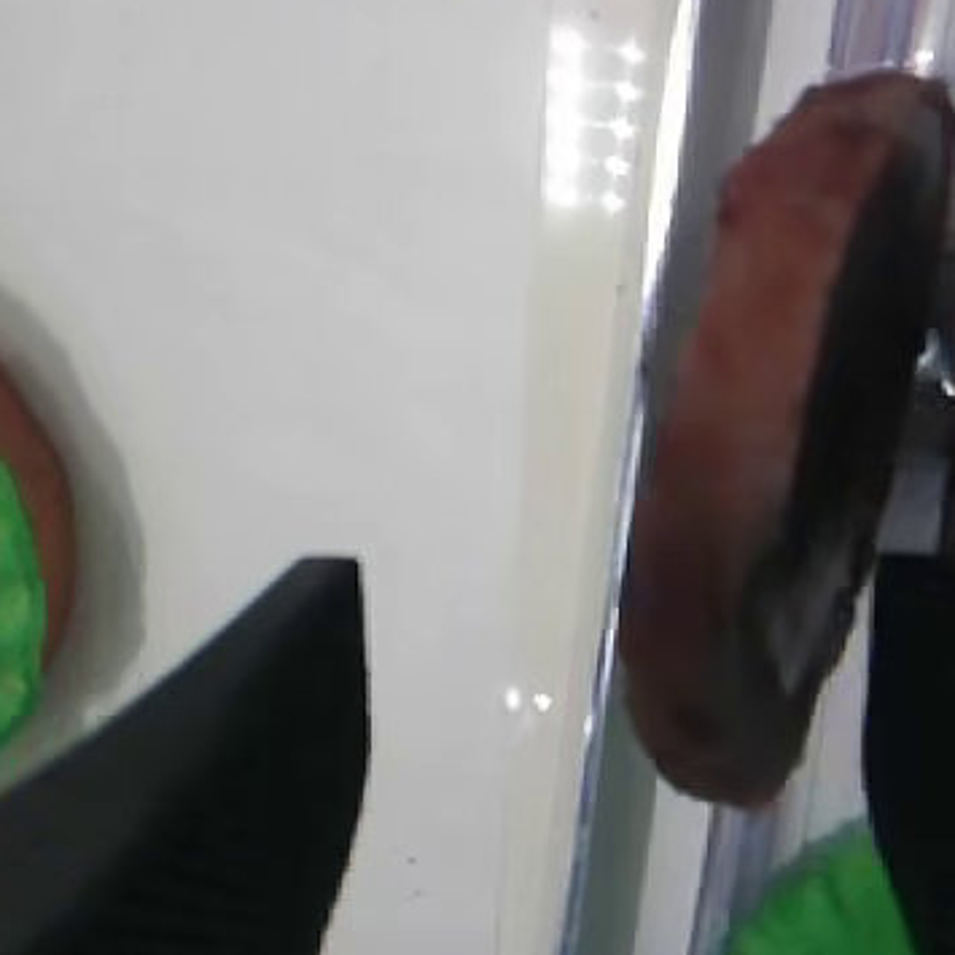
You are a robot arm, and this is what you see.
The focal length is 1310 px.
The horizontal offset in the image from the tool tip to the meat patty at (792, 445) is 1.6cm to the right.
